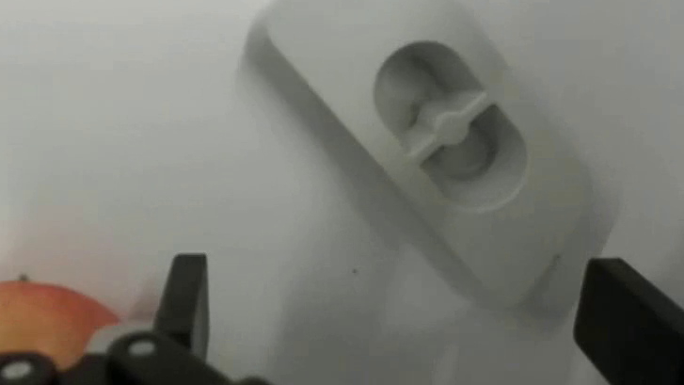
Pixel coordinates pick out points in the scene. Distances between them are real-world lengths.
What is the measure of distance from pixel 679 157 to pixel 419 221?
65 mm

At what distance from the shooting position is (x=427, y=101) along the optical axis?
0.172 m

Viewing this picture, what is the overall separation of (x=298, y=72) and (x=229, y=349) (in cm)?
7.8

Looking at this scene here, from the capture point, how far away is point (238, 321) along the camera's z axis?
0.181m

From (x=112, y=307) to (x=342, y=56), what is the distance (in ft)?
0.289

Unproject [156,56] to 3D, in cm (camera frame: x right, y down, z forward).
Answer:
(-4.3, -3.2, 16.0)

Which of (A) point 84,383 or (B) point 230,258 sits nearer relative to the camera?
(A) point 84,383

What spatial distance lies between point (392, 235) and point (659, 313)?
0.064m

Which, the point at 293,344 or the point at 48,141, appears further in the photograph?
the point at 293,344

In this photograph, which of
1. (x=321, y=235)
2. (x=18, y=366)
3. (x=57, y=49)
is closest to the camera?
(x=18, y=366)

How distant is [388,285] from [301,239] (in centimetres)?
2.6

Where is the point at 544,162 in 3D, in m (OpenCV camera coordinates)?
(0.046, -0.007, 0.167)

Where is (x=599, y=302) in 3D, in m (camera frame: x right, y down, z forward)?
(0.056, 0.024, 0.158)

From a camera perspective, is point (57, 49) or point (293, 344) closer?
point (57, 49)

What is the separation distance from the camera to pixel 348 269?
0.592 feet

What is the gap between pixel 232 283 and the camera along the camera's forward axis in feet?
0.584

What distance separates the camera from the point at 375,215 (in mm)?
177

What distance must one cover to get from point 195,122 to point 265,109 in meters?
0.017

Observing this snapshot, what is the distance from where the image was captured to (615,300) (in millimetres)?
152

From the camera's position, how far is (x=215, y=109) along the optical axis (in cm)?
16.4

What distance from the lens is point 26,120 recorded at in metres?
0.160

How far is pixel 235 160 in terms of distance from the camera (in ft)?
0.553

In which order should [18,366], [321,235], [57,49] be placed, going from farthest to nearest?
[321,235], [57,49], [18,366]
